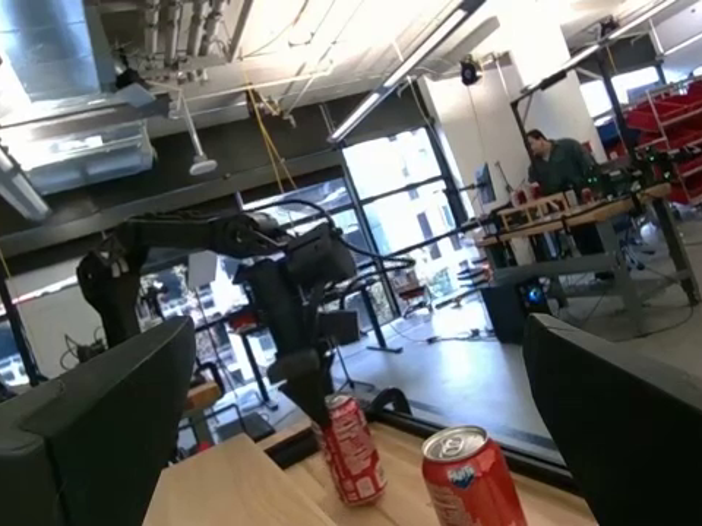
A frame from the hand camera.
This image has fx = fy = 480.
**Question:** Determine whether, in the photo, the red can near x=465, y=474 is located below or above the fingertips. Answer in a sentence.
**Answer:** The red can near x=465, y=474 appears below the fingertips in the photo.

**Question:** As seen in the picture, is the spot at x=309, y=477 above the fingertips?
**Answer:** No.

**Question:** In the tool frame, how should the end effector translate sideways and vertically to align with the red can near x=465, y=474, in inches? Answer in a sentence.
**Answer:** The sideways and vertical offset from the gripper's axis to the red can near x=465, y=474 is 3.8 inches right and 8.6 inches down.

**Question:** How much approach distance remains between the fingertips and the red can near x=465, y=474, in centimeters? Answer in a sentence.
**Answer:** The approach-axis offset between the TCP and the red can near x=465, y=474 is 18.4 centimeters.

